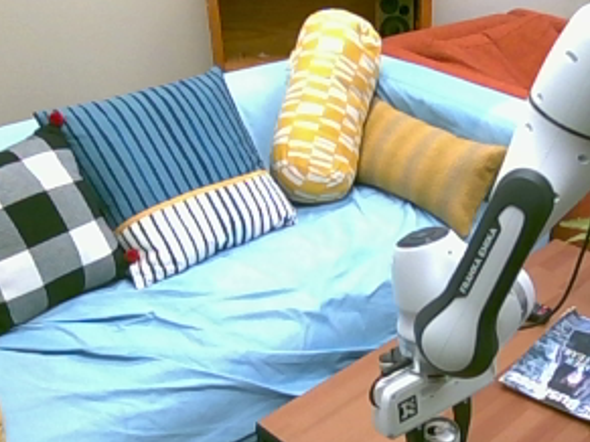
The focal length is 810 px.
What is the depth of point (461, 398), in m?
1.105
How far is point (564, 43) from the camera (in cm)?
76.8
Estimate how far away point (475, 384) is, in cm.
111.5
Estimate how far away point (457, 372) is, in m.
0.898
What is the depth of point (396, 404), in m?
1.027
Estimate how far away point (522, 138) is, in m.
0.816
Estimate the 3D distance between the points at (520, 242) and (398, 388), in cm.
29.1
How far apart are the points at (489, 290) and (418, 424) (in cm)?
28.6
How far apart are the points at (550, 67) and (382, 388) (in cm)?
44.1
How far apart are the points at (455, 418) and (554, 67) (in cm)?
53.5
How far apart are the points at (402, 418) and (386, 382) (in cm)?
5.6
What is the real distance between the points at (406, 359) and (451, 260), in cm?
15.3
